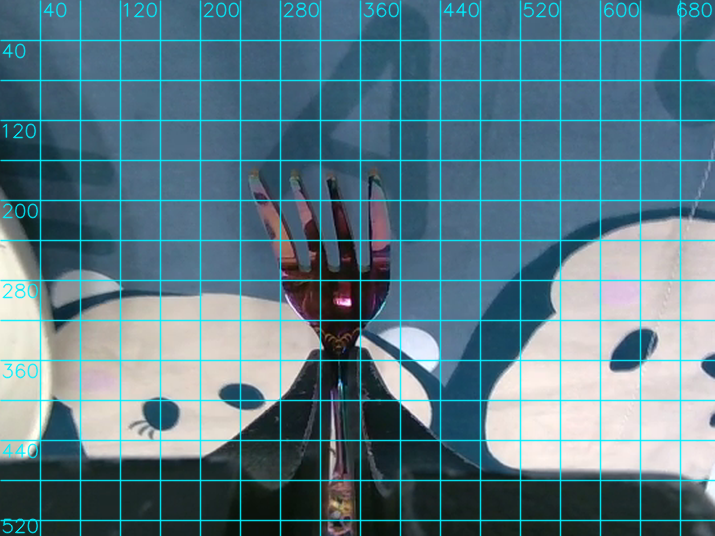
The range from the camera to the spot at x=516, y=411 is 19 centimetres.
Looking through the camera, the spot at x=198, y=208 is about 14 centimetres away.
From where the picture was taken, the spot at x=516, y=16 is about 12 centimetres away.
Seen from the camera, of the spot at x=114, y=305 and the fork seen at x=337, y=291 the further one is the spot at x=114, y=305.
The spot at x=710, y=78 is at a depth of 13 centimetres.
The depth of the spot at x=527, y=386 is 19 centimetres.
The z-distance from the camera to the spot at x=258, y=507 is 3 centimetres.
